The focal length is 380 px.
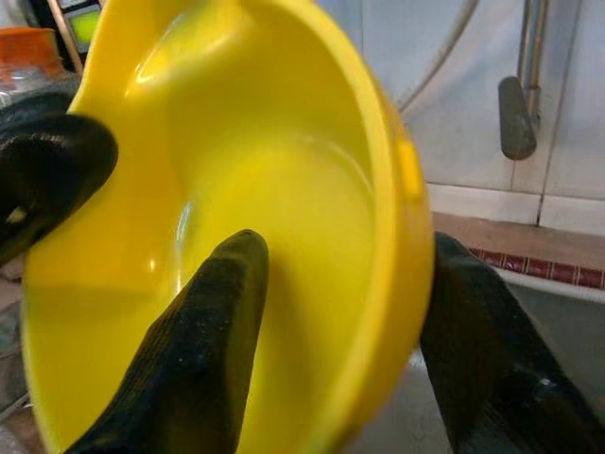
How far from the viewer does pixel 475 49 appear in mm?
353

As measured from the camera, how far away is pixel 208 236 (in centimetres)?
14.0

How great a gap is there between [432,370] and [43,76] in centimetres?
42.4

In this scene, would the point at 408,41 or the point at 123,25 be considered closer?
the point at 123,25

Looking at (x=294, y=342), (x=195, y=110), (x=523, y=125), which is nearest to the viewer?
(x=294, y=342)

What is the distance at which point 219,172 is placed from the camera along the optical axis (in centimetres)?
13.7

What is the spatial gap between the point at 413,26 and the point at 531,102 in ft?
0.46

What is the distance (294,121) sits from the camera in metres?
0.11

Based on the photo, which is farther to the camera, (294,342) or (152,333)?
(294,342)

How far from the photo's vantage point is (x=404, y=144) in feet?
0.20

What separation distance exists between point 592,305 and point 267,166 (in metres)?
0.33

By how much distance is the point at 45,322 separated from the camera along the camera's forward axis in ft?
0.40

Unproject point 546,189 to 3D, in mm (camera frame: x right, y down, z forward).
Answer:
(248, -34, 377)

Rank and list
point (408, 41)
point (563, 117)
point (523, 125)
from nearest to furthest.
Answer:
point (523, 125)
point (563, 117)
point (408, 41)

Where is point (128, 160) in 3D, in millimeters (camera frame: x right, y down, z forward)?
(-60, -22, 132)

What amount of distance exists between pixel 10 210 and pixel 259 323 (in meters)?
0.07

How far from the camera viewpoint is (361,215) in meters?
0.10

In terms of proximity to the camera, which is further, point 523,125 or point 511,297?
point 523,125

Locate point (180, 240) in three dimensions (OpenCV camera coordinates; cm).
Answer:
(-4.6, 0.7, 14.5)

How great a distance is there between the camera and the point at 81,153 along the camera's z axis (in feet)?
0.36

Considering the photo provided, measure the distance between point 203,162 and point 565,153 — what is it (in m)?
0.36

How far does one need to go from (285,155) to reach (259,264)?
0.145 ft

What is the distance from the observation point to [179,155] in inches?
5.35
